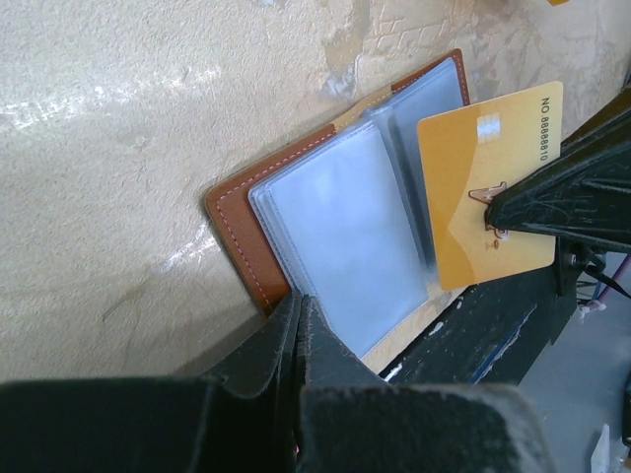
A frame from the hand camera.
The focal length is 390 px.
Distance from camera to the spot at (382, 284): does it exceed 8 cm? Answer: yes
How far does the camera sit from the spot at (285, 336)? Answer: about 9.9 cm
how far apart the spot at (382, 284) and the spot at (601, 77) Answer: about 36.5 cm
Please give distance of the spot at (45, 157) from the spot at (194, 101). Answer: about 4.4 cm
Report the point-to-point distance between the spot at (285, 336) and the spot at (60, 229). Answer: about 6.6 cm
